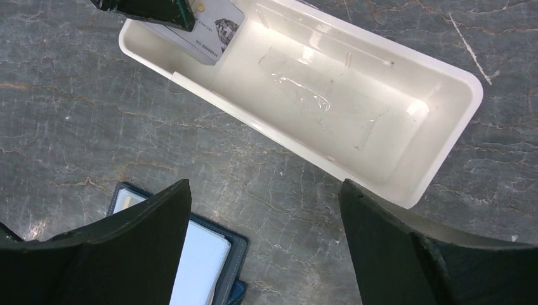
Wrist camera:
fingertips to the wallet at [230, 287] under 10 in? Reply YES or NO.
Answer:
YES
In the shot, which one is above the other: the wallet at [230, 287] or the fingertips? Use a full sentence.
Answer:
The fingertips appear above the wallet at [230, 287] in the shot.
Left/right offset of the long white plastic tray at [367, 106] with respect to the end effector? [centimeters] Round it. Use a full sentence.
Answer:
The sideways correction needed to align the end effector with the long white plastic tray at [367, 106] is 9 cm right.
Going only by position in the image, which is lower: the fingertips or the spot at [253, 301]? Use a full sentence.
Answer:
The spot at [253, 301] is lower in the image.
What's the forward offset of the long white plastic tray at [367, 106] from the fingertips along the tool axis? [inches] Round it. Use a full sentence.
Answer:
The long white plastic tray at [367, 106] lies ahead of the gripper tips, along the gripper axis, by 4 in.
